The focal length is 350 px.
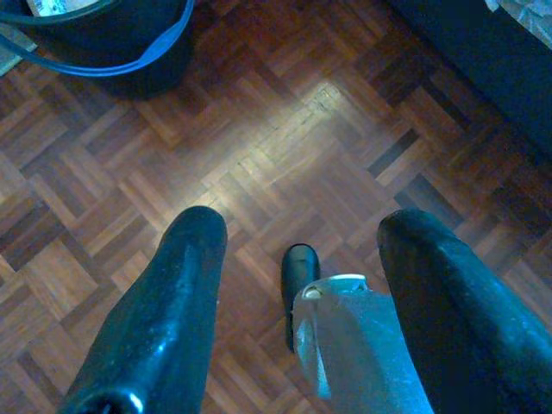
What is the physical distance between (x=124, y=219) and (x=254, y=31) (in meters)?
0.46

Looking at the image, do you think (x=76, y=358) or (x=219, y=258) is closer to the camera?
(x=219, y=258)

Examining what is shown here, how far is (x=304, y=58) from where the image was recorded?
2.307ft

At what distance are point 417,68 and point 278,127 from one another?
0.31 meters

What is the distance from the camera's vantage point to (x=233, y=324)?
648 millimetres

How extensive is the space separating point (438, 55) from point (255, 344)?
678 millimetres

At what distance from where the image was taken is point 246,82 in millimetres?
698

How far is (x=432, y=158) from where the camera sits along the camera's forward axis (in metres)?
0.68

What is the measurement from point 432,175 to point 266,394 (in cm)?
52.1

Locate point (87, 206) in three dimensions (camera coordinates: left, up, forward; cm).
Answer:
(36.8, -0.2, 67.4)

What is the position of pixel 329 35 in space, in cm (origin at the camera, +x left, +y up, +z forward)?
(-11.0, 34.8, 70.8)

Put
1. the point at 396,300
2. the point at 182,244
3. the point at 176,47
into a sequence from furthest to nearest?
the point at 176,47 > the point at 396,300 > the point at 182,244

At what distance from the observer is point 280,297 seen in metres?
0.66

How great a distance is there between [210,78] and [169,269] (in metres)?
0.70

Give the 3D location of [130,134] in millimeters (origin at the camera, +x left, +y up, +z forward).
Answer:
(290, 140, 690)

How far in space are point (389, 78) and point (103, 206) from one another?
2.044 ft

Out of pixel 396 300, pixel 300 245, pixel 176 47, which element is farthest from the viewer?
pixel 300 245

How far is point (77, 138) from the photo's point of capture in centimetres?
69.1

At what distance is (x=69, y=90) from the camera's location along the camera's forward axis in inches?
27.62

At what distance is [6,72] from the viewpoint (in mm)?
692

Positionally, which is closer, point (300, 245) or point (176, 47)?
point (176, 47)

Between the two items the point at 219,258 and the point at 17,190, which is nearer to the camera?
the point at 219,258

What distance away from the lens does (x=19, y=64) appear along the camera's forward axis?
705mm
